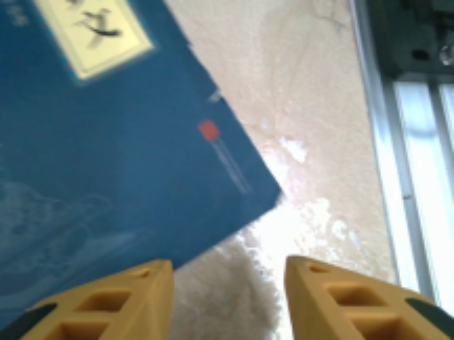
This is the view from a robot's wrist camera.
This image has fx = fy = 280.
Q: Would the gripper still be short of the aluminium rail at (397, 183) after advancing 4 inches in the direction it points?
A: no
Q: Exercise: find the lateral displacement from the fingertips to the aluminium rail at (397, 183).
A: right: 3.2 inches
